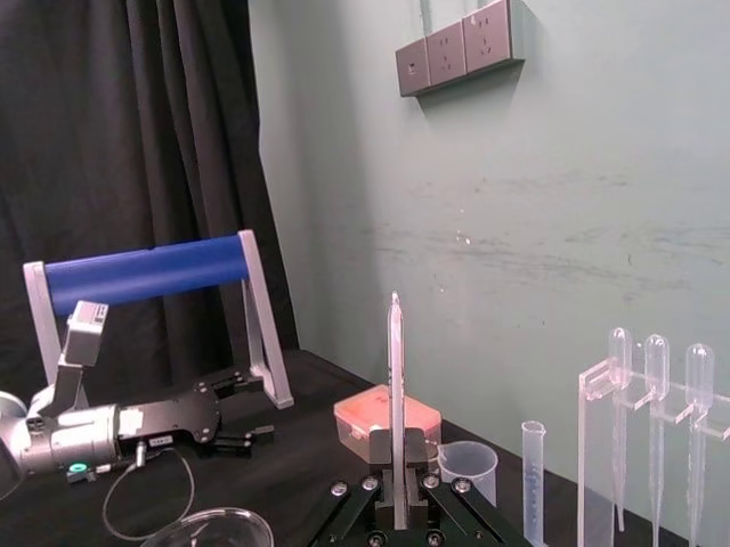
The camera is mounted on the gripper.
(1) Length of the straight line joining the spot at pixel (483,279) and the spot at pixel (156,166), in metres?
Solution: 0.805 m.
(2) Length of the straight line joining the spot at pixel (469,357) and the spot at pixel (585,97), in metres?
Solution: 0.532 m.
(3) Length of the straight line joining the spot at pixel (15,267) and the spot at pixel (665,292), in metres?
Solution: 1.409 m.
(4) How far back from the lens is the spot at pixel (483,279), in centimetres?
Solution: 85.8 cm.
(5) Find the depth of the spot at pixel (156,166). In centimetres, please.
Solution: 107.2 cm.
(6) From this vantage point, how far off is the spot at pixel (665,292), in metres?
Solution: 0.599 m.
